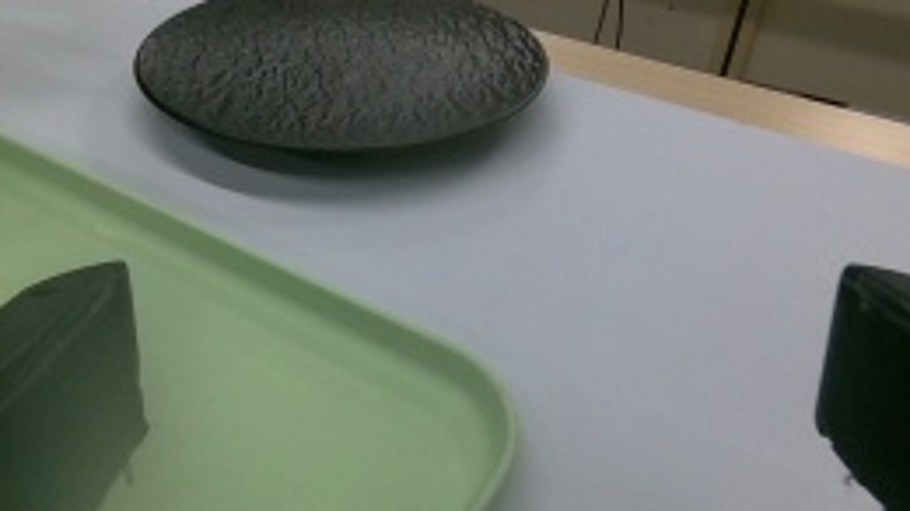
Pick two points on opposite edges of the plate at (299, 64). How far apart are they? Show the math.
Real size ≈ 20.0 cm
Edges: (138, 68), (547, 68)
Size in pixels = 547 - 138 = 409 px
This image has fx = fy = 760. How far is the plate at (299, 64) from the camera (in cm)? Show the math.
Depth = focal length * real size / size in pixels = 760 * 20.0 / 409 = 37.2 cm
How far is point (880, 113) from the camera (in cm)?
136.2
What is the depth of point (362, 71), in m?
0.403
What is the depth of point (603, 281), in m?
0.282
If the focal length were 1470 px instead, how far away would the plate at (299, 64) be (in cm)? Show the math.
Depth = focal length * real size / size in pixels = 1470 * 20.0 / 409 = 71.9 cm
